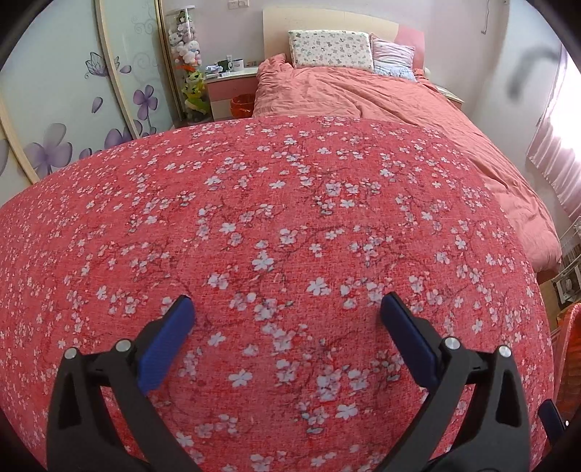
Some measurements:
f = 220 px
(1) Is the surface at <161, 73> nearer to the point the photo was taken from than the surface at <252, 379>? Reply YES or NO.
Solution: NO
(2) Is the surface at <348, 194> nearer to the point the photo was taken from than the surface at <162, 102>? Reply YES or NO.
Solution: YES
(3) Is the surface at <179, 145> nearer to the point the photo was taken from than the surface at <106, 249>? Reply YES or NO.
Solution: NO
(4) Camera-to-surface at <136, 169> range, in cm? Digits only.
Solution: 18.1
